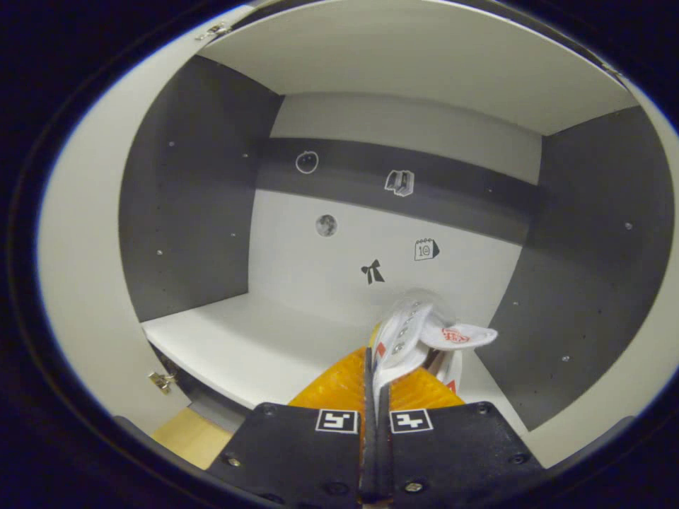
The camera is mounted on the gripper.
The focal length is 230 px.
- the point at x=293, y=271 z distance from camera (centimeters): 41.6
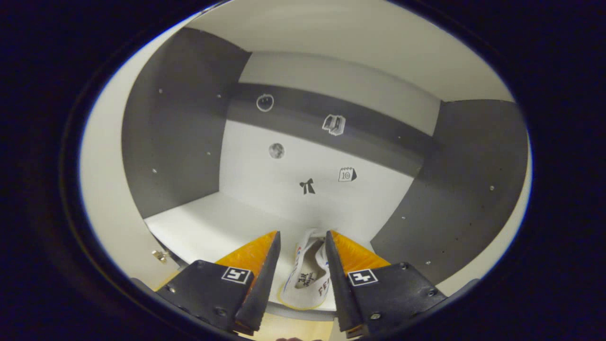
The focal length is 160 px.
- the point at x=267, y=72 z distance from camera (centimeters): 27.3
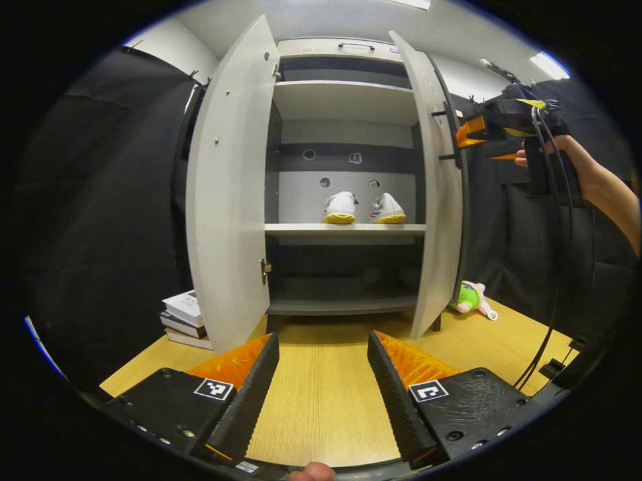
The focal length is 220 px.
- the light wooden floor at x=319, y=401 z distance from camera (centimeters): 26.3
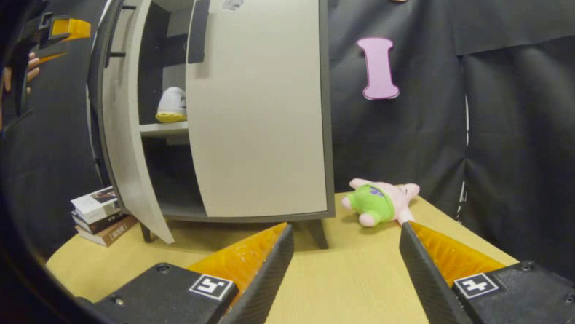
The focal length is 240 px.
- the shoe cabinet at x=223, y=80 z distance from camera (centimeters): 37.8
